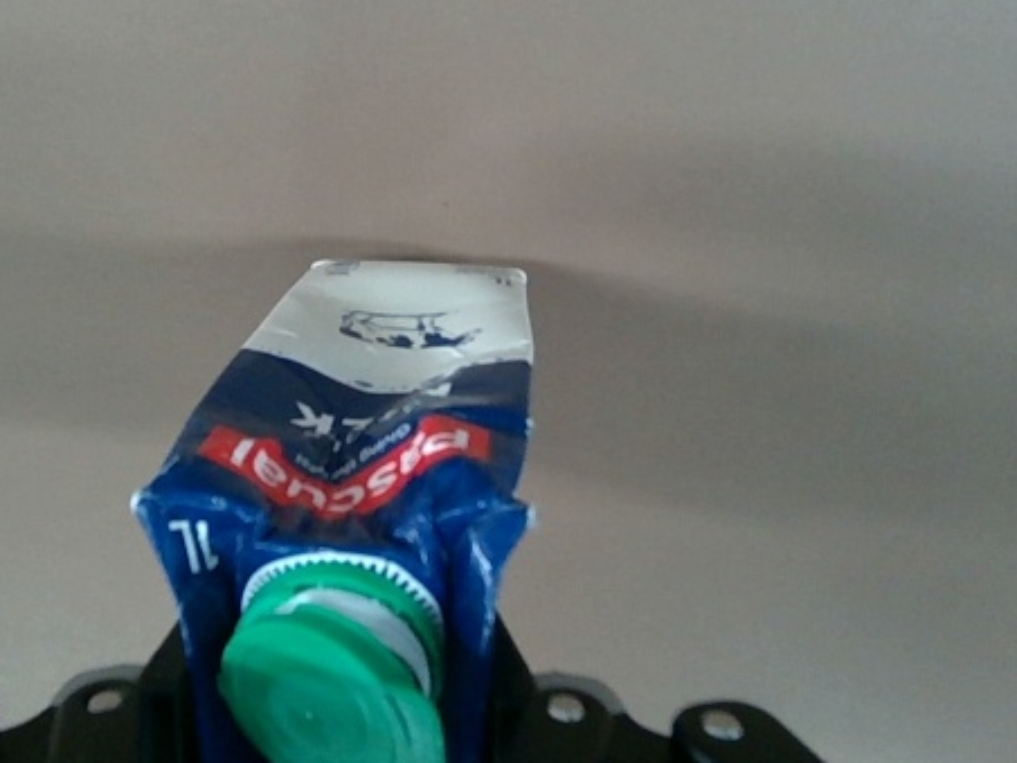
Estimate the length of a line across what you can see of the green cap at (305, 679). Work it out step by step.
Physical size ≈ 2.8 cm
Endpoints: (221, 679), (439, 679)
Size in pixels = 439 - 221 = 218 px
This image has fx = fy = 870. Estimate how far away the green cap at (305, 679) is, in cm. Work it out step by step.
Depth = focal length × physical size / size in pixels = 870 × 2.8 / 218 = 11.2 cm
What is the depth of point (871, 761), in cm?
42.8
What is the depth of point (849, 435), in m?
0.358
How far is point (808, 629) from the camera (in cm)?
39.8
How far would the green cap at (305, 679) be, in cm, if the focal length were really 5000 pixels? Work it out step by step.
Depth = focal length × physical size / size in pixels = 5000 × 2.8 / 218 = 64.2 cm
